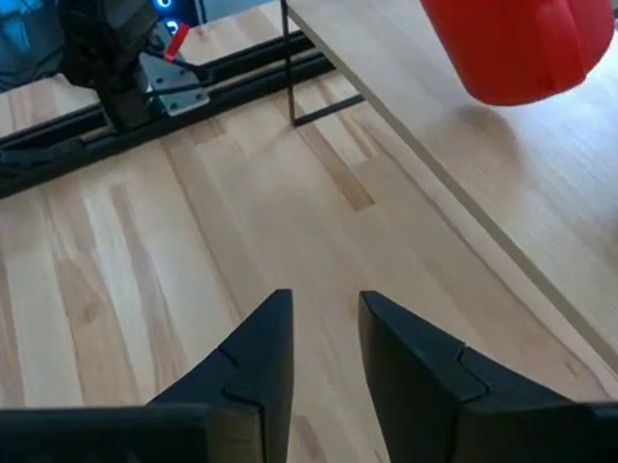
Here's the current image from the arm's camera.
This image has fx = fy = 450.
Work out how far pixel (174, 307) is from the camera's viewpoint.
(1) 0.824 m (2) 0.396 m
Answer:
2
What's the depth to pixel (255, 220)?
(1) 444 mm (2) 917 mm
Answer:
1
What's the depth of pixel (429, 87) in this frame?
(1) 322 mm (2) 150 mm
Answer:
1
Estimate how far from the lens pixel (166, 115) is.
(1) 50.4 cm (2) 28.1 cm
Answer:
1
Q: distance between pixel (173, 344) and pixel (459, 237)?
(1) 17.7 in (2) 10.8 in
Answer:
2
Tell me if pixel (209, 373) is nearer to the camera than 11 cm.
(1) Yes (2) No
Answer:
1
